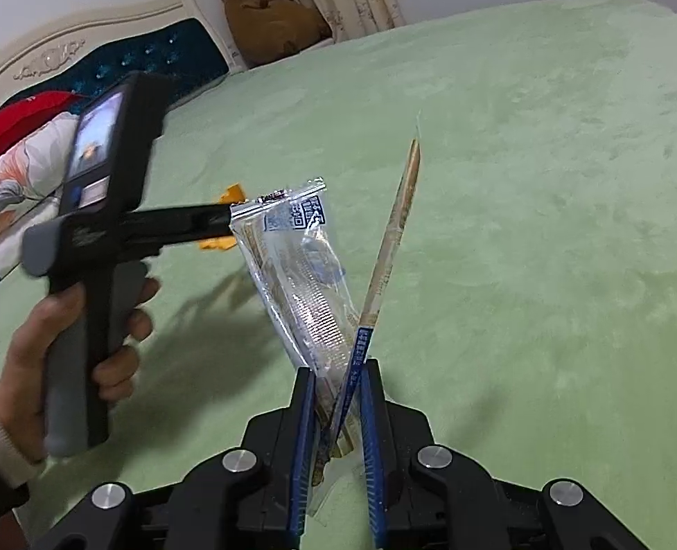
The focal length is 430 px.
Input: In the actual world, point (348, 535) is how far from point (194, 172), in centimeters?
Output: About 68.4 centimeters.
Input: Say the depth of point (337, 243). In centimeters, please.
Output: Roughly 32.9 centimeters from the viewpoint.
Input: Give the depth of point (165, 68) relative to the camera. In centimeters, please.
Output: That's 173.1 centimeters.
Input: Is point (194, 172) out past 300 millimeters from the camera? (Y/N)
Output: Y
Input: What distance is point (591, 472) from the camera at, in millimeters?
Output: Maybe 129 millimeters.
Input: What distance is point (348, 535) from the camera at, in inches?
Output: About 5.9 inches from the camera.
